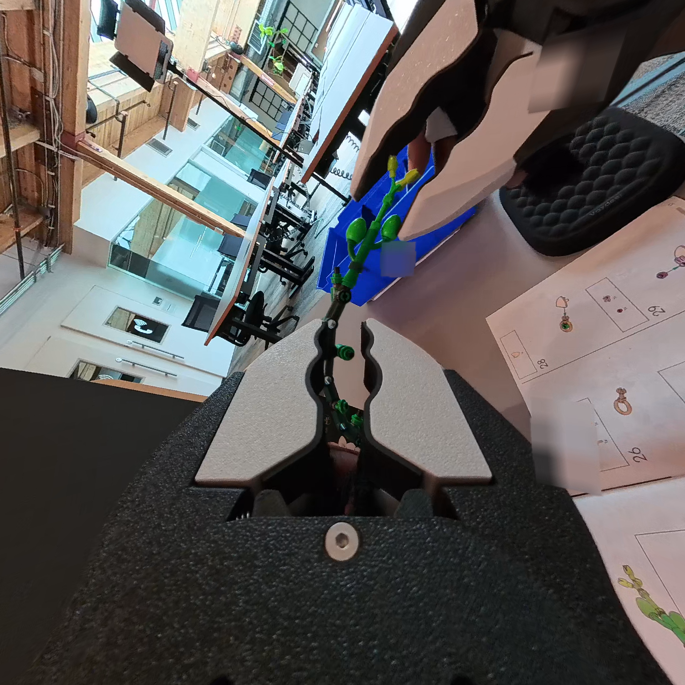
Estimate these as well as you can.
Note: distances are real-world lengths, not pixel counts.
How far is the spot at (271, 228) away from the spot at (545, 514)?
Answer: Somewhere around 431.0 cm.
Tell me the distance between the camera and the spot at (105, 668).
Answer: About 3.8 cm from the camera.
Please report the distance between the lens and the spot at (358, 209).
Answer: Maybe 62.8 cm.
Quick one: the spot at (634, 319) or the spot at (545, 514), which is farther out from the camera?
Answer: The spot at (634, 319), by depth.
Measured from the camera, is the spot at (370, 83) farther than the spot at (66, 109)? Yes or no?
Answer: no
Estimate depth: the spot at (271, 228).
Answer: Estimated at 393.1 cm.
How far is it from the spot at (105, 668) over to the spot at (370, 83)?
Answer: I'd say 188.6 cm.
